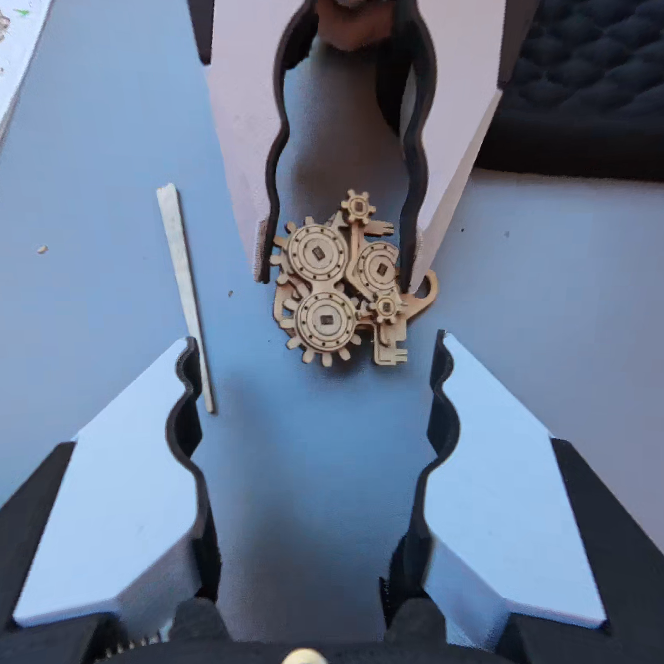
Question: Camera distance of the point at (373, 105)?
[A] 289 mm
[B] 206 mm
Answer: B

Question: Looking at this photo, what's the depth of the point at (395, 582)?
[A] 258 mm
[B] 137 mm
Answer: B

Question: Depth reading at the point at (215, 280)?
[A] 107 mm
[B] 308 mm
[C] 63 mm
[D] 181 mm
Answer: D

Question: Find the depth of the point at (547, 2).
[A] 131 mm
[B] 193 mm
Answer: B

